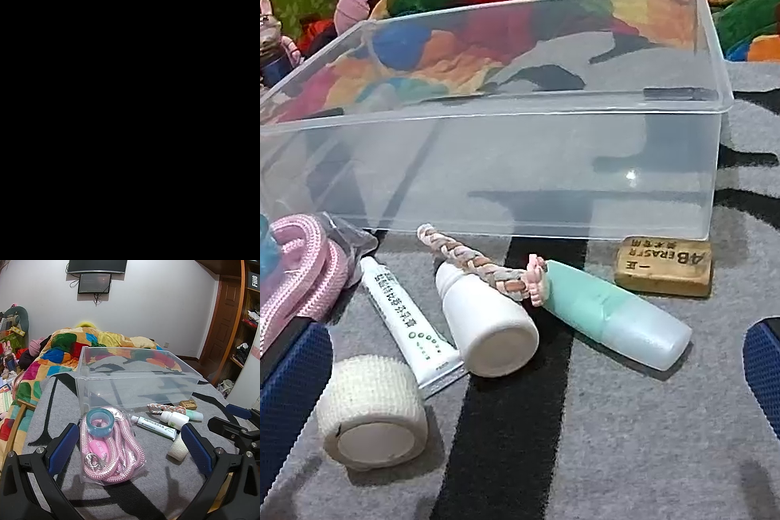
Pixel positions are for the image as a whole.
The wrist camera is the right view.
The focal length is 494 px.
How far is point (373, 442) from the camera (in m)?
0.14
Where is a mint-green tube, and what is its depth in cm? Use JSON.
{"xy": [616, 315], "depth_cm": 17.5}
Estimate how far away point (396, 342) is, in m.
0.19
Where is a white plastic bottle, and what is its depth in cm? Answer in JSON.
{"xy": [485, 323], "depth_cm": 16.5}
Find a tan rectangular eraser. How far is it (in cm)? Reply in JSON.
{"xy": [665, 268], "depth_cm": 19.4}
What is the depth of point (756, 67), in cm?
50.3
